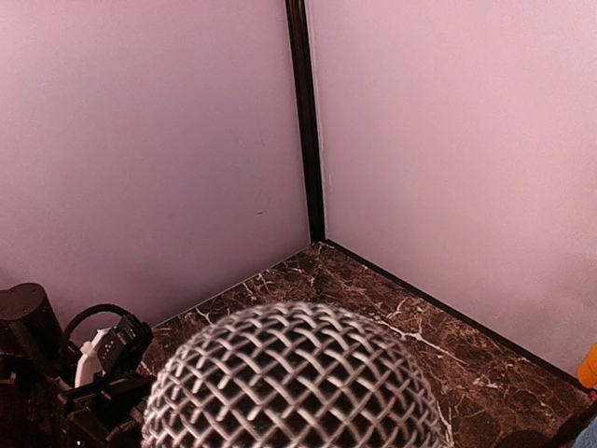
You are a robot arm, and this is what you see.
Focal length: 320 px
the spot at pixel (461, 209)-the spot at pixel (248, 89) closer to camera - the spot at pixel (461, 209)
nearer to lens (the spot at pixel (196, 288) / the spot at pixel (559, 326)) - the spot at pixel (559, 326)
point-to-point distance the spot at pixel (559, 326)–the spot at pixel (307, 51) - 0.71 metres
3D distance between the spot at pixel (12, 260) and the spot at pixel (188, 119) - 0.43 metres
camera range to the spot at pixel (307, 51) - 0.62 metres
the spot at pixel (188, 119) z distance from camera - 0.55 metres
the spot at pixel (12, 260) distance to camera - 0.42 metres
